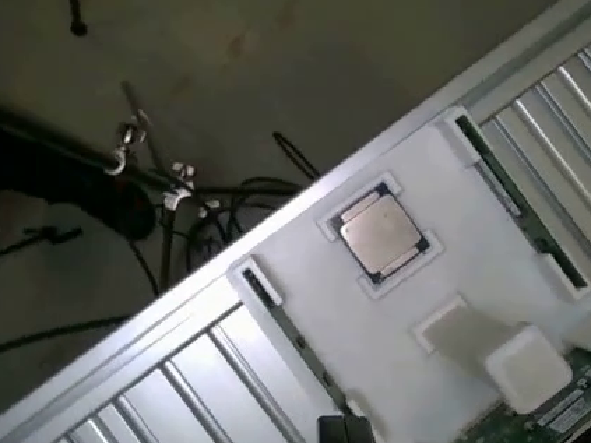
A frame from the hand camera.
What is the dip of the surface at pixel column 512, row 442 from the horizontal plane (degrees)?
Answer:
85°
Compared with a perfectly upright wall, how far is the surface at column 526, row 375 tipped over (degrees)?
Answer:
87°
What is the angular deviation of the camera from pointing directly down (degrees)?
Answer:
3°
